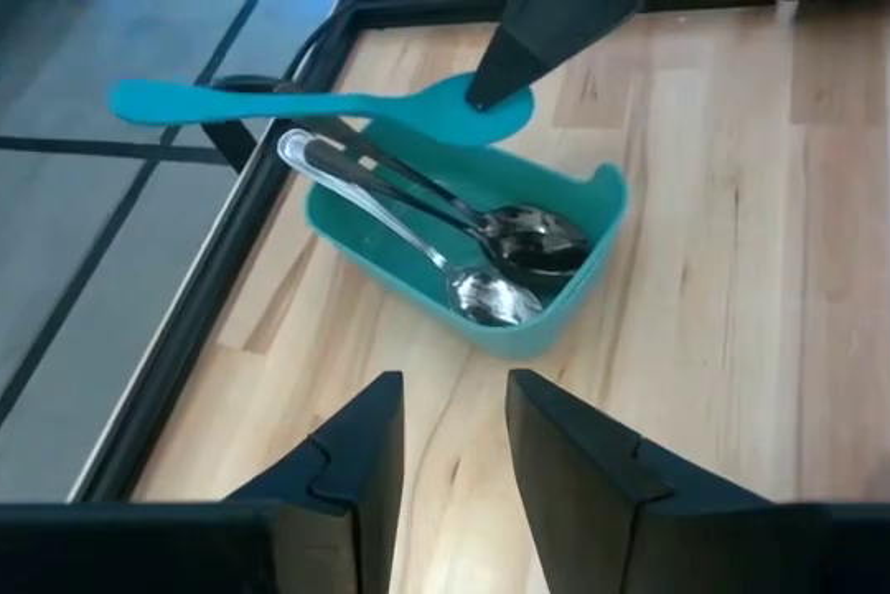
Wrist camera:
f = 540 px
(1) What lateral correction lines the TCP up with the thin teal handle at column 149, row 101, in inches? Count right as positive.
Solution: -4.4
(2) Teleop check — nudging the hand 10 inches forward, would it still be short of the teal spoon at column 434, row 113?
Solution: no
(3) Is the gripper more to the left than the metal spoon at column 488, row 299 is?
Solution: yes
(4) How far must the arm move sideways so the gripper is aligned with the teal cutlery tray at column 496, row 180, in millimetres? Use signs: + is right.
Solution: 37
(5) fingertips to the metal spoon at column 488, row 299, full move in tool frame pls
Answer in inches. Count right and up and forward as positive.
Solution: 1.1, -1.4, 6.2
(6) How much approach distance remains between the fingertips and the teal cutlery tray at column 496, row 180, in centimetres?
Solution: 21.7
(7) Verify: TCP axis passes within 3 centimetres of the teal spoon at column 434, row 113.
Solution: no
